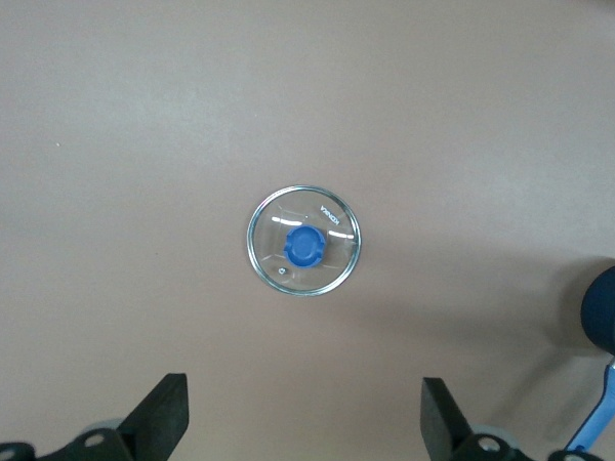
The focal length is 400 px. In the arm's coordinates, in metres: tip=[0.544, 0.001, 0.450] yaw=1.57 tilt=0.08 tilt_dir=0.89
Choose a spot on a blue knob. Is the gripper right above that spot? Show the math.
Blue knob: pixel (304, 241)
Spot straight below the gripper: (305, 256)
Offset right in the picture ~ 0.000 m
Offset up in the picture ~ 0.021 m
Picture right, in the arm's axes = (cos(yaw), sin(yaw)) = (cos(1.57), sin(1.57)) = (0.001, 1.000)
Picture up, in the arm's axes = (-sin(yaw), cos(yaw)) = (-1.000, 0.001)
Move = offset right * picture right + offset up * picture up = 0.000 * (0.001, 1.000) + 0.021 * (-1.000, 0.001) = (-0.021, 0.000) m
Target = tip + move = (0.544, 0.001) + (-0.021, 0.000) = (0.523, 0.001) m
Distance to move = sqrt((-0.021)**2 + 0.000**2) = 0.021 m
Lined up (within 0.02 m)? 0.021 >= 0.02, so no
